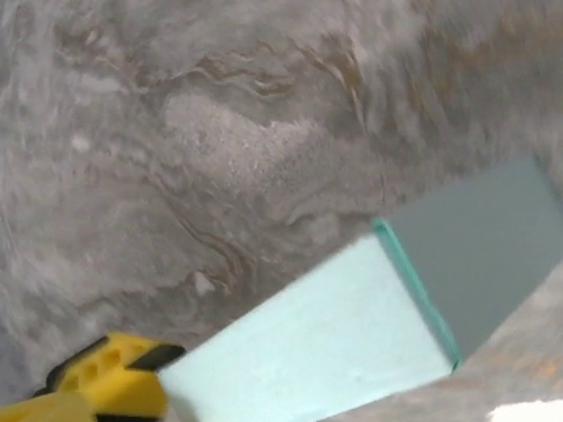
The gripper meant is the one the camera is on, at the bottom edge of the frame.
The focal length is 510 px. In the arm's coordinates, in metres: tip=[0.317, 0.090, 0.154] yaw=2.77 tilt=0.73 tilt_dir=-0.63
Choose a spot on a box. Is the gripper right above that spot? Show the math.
Box: pixel (314, 355)
Where the gripper would land: (458, 318)
Error right in the picture ~ -0.041 m
Error up in the picture ~ -0.021 m
Picture right, in the arm's axes = (cos(yaw), sin(yaw)) = (cos(2.77), sin(2.77)) = (-0.932, 0.363)
Picture up, in the arm's axes = (-sin(yaw), cos(yaw)) = (-0.363, -0.932)
Move = error right * picture right + error up * picture up = -0.041 * (-0.932, 0.363) + (-0.021) * (-0.363, -0.932) = (0.046, 0.005) m
Target = tip + move = (0.317, 0.090) + (0.046, 0.005) = (0.363, 0.095) m
Distance to move = sqrt(0.046**2 + 0.005**2) = 0.046 m
Lined up (within 0.02 m)? 0.046 >= 0.02, so no
